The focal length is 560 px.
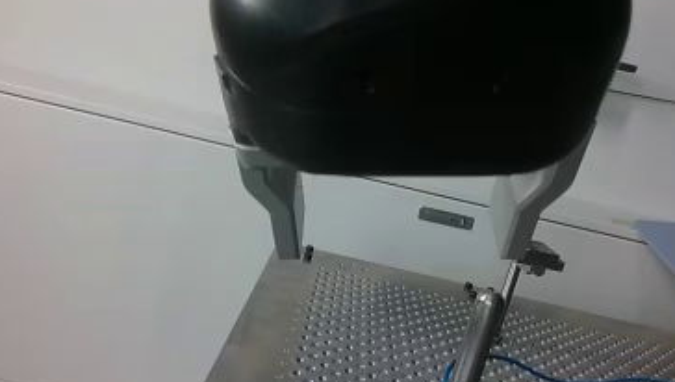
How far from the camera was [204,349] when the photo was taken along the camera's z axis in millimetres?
1303

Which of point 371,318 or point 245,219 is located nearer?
point 371,318

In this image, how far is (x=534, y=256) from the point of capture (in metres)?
0.509

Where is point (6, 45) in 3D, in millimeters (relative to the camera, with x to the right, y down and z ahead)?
(-675, -296, 1194)

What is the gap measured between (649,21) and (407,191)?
0.676 meters

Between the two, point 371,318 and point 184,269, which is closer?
point 371,318

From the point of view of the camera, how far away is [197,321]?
1.283 meters

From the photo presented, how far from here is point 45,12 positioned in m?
1.179

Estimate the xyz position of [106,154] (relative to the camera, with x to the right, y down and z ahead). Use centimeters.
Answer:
(-47.6, -7.4, 119.2)

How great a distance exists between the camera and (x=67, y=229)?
1.233 metres

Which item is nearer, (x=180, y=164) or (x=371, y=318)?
(x=371, y=318)

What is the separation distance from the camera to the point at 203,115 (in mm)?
1218

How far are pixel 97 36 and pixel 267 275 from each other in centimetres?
81.6

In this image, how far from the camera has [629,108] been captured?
4.220 ft

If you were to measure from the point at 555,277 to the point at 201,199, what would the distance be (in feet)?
2.535

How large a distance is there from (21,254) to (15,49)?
0.433 meters

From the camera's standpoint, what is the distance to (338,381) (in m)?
0.433

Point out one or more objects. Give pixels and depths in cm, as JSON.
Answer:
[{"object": "post", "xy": [477, 342], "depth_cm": 23.1}]
